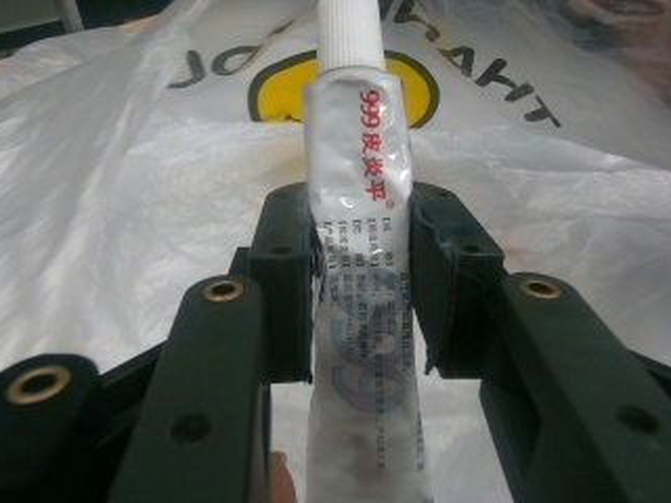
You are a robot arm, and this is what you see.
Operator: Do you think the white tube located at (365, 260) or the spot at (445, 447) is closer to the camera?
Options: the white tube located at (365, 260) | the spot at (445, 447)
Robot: the white tube located at (365, 260)
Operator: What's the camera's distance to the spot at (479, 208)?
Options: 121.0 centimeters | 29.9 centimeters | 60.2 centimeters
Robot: 29.9 centimeters
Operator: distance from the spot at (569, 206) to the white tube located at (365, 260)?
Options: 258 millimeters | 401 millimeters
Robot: 258 millimeters
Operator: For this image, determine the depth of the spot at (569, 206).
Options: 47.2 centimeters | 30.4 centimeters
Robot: 30.4 centimeters
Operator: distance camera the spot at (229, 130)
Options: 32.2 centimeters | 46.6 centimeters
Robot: 32.2 centimeters
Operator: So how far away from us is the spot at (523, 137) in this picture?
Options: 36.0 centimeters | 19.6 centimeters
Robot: 36.0 centimeters
